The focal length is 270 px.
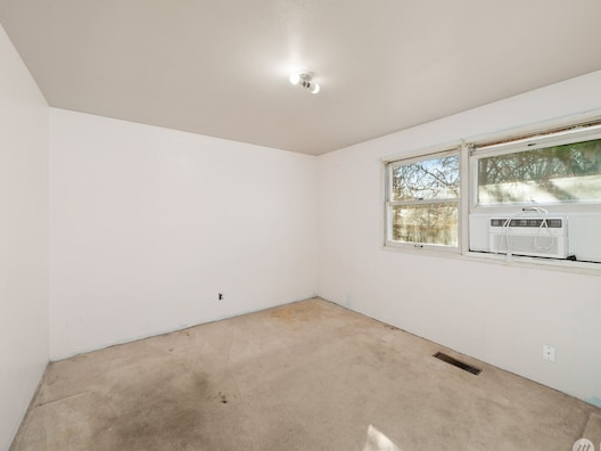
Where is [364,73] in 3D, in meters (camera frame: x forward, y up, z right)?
(1.94, 1.10, 0.47)

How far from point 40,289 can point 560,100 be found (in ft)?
14.5

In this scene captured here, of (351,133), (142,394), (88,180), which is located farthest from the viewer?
(351,133)

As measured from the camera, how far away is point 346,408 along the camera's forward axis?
193 cm

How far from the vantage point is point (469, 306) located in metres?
2.55

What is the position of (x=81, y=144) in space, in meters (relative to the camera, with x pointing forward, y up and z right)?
(2.75, 0.79, -2.12)

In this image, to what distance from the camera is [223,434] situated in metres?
1.74

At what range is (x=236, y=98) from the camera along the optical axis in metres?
2.39

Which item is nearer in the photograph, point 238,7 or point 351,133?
point 238,7

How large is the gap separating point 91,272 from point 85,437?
5.14 ft

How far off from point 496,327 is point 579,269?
0.80m

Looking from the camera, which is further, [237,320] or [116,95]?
[237,320]

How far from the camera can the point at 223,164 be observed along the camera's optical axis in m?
3.60

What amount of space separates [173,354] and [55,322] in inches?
43.7

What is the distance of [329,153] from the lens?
4232mm

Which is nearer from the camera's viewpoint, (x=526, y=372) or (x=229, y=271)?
(x=526, y=372)

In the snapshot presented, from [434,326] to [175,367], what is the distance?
8.44 ft

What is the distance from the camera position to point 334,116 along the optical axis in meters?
2.76

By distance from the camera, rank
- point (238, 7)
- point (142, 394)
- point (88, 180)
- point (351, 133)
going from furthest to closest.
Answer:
point (351, 133)
point (88, 180)
point (142, 394)
point (238, 7)

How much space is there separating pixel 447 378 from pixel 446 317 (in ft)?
2.22

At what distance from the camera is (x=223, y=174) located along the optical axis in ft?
11.8

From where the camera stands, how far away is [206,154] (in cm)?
346

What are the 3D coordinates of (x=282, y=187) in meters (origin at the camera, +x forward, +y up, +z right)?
(4.13, 0.58, -0.25)
